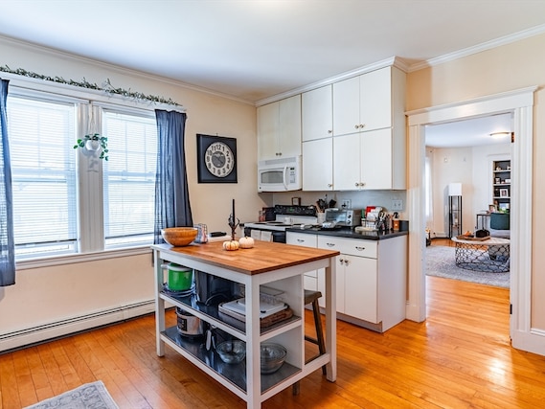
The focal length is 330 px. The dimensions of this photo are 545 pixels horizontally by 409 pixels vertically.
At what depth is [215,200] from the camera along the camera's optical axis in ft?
13.8

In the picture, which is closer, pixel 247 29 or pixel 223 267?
pixel 223 267

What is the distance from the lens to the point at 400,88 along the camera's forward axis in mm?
3351

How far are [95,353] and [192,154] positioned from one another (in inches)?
89.2

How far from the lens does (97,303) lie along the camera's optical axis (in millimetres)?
3246

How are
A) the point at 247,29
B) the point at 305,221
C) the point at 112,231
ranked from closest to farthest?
1. the point at 247,29
2. the point at 112,231
3. the point at 305,221

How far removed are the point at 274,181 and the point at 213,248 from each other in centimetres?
212

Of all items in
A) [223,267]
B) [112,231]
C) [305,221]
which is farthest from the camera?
[305,221]

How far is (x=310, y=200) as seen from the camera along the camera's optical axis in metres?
4.45

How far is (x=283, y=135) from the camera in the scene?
14.0 feet

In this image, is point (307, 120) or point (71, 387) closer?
point (71, 387)

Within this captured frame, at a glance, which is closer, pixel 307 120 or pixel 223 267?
pixel 223 267

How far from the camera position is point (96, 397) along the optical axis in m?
2.14

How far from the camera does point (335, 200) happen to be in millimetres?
4177

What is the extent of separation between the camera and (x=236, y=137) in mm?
4403

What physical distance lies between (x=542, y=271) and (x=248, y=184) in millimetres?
3229

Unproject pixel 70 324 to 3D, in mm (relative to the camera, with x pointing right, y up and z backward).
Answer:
(-1872, -1109, -3051)

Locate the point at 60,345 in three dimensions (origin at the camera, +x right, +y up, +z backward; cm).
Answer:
(-186, -124, -289)

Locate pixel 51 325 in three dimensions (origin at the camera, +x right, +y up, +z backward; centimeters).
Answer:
(-199, -108, -295)

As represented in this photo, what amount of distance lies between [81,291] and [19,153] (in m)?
1.36

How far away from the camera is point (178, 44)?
2.84 metres

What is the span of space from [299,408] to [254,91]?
11.3 ft

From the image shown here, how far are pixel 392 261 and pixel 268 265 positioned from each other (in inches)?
72.6
